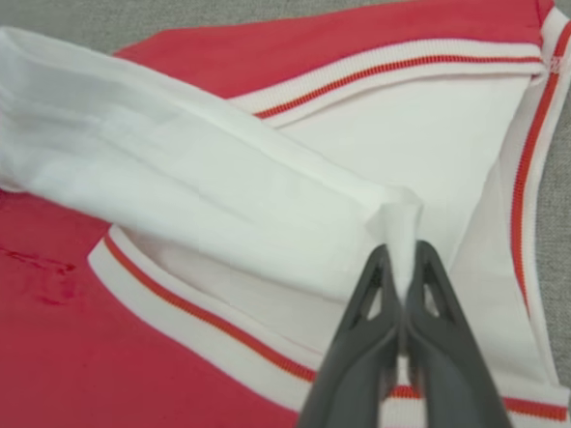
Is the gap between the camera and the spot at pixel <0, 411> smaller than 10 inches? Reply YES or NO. YES
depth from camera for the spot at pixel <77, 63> around 5.0 inches
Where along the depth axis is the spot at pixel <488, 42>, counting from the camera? around 5.6 inches
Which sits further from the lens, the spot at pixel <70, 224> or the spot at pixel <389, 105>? the spot at pixel <70, 224>
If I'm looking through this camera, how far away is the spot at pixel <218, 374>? around 5.9 inches
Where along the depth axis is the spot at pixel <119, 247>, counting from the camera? around 6.9 inches
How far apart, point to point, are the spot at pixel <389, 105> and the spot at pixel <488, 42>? around 1.5 inches
